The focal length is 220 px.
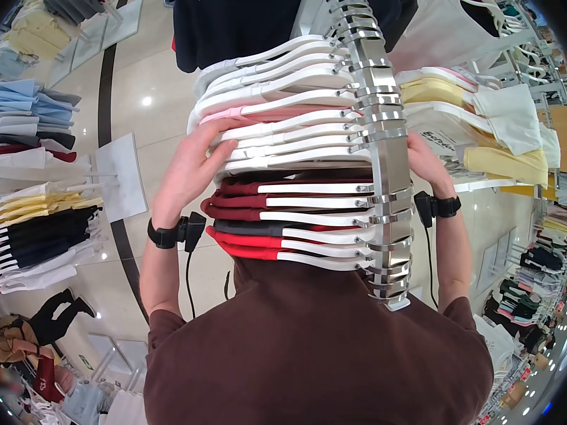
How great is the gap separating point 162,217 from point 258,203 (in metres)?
0.150

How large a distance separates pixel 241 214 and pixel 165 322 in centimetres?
22.4

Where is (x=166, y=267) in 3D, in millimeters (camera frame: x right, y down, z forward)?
(-198, 93, 324)

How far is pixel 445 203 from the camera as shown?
320 mm

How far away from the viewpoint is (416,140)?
0.319 m

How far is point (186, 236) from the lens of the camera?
33.9cm

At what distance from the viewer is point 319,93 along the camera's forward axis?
0.820 feet

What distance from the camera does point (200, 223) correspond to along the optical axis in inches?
13.32

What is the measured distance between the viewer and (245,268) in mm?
508

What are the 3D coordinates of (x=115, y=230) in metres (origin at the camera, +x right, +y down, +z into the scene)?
(-1.276, 0.135, 1.297)

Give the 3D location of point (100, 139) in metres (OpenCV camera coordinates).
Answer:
(-1.371, -0.561, 1.139)

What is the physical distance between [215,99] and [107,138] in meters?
1.474

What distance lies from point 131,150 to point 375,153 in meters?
1.539

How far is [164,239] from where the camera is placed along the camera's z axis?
0.994 ft

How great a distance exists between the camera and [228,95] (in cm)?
29.3

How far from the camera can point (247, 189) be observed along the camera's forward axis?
34.7 cm

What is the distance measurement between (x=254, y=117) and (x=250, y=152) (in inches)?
2.81
